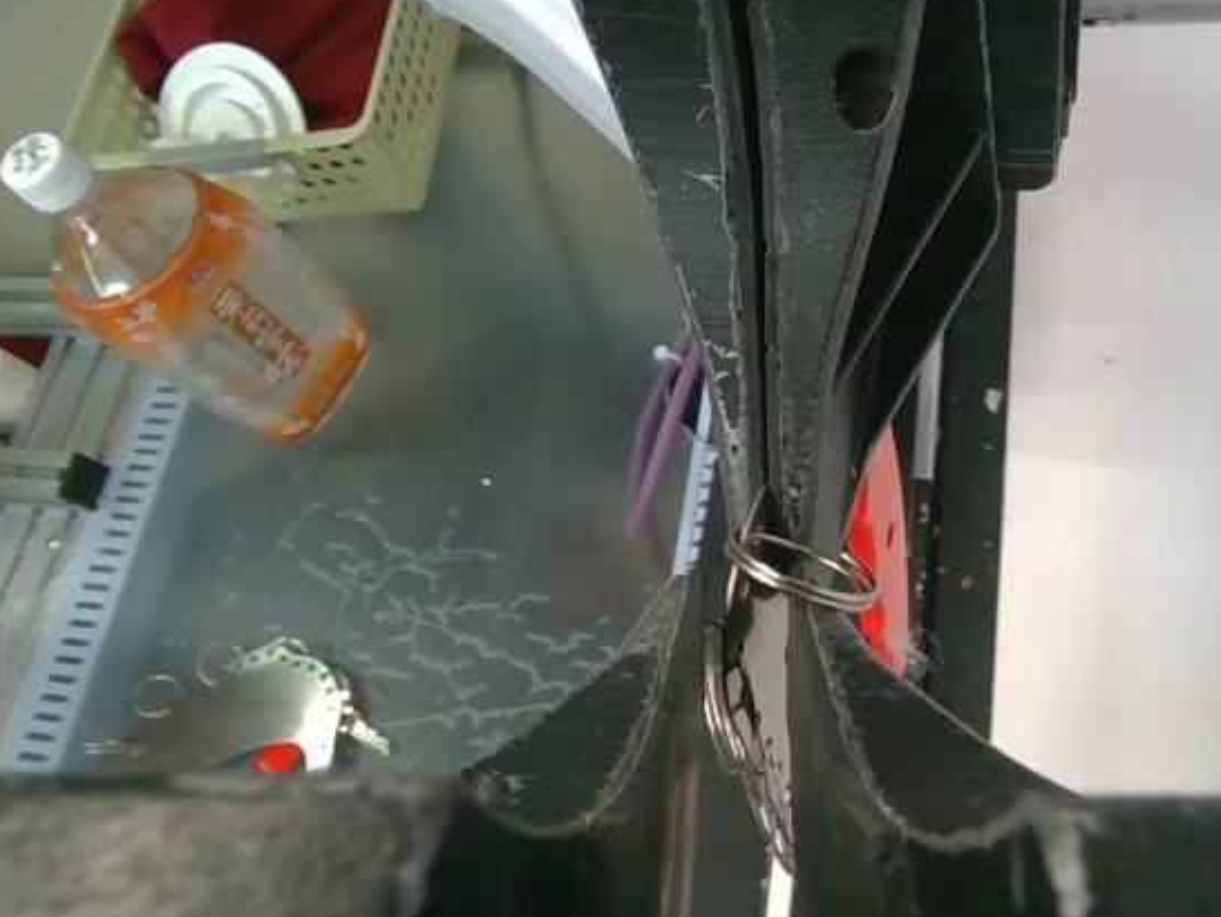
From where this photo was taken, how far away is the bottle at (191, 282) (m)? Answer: 0.455
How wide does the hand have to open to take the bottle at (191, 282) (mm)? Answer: 94
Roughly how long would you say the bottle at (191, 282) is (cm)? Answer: 19.5
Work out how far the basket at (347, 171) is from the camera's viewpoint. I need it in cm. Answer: 58.7
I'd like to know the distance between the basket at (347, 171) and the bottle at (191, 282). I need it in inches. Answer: 6.5
